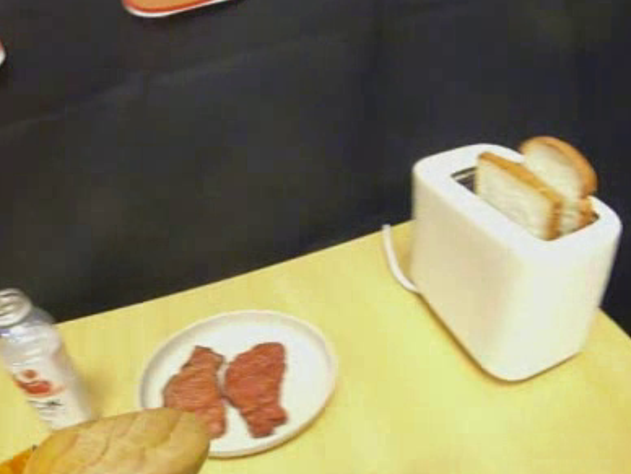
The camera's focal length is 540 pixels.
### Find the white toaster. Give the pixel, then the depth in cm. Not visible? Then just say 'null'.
(508, 263), 40.1 cm

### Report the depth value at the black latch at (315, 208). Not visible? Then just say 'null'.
null

